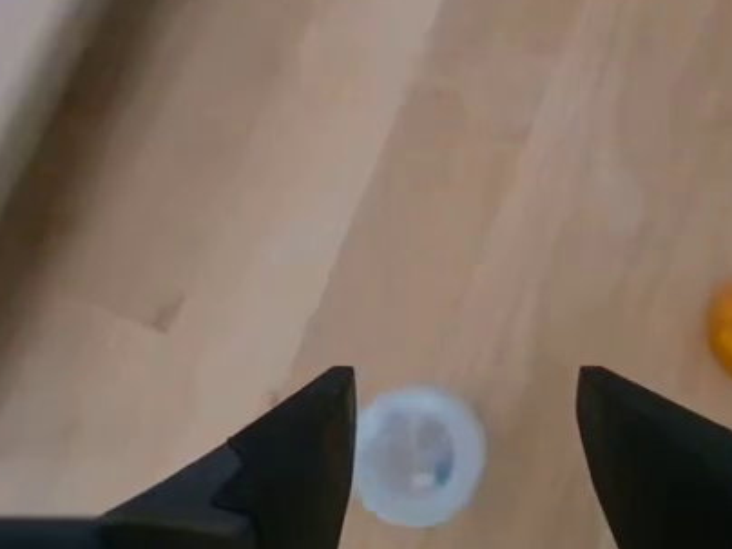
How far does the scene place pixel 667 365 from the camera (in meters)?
0.18

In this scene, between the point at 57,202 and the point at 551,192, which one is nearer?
the point at 551,192

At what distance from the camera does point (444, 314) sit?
19.3cm

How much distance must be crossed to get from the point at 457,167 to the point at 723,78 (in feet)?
0.32

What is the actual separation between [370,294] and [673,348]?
99mm

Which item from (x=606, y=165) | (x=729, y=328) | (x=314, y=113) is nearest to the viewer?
(x=729, y=328)

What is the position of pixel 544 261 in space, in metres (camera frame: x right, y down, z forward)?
(0.059, -0.004, 0.190)

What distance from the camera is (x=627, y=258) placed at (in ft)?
0.61

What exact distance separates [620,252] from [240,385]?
0.439 ft

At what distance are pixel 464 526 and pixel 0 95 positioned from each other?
194 mm

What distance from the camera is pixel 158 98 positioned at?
0.756ft

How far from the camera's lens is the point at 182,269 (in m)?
0.21

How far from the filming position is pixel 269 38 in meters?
0.23

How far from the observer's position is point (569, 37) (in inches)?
8.13

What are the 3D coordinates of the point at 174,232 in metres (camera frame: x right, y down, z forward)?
(-0.068, -0.015, 0.217)

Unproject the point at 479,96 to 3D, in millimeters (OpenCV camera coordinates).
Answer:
(40, -63, 207)

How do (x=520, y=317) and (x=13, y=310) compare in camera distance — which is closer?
(x=520, y=317)

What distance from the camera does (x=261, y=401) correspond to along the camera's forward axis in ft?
0.65

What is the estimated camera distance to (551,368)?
18.2 cm

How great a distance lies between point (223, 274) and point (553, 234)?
0.375ft

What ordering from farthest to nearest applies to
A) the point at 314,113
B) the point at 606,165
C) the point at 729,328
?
the point at 314,113, the point at 606,165, the point at 729,328

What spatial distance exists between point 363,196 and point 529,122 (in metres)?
0.06
